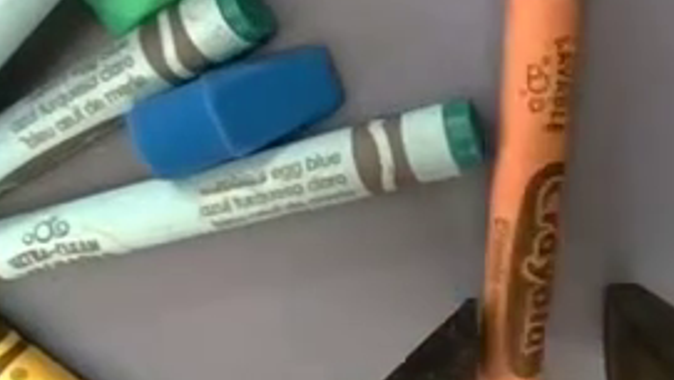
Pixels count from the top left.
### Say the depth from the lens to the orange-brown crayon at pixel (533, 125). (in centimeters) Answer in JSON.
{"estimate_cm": 8.9}

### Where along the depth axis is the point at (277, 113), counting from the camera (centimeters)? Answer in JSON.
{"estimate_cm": 9.6}

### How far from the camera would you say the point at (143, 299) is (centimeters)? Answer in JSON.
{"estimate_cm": 12.0}

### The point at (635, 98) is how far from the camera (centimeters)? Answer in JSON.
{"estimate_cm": 9.3}

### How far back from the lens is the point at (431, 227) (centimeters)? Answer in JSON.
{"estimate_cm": 10.5}

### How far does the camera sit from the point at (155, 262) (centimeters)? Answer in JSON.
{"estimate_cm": 11.8}

